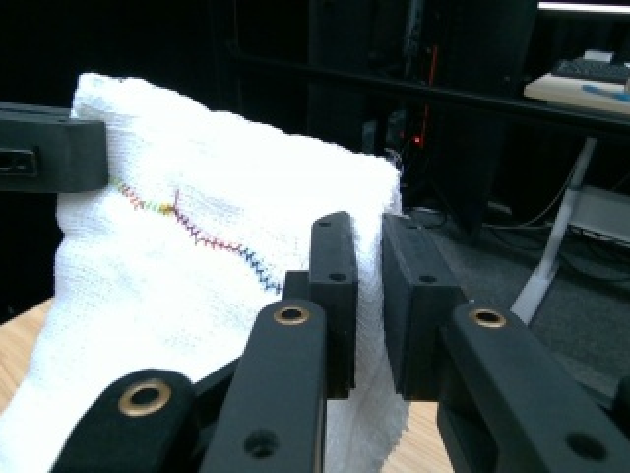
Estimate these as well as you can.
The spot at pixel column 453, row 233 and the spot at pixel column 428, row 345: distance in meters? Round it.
About 1.86 m.

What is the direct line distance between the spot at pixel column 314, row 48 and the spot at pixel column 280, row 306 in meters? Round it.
About 1.33 m.

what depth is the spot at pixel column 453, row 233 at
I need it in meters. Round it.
About 1.84 m.

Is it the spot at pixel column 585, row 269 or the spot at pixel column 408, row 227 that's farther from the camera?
The spot at pixel column 585, row 269.

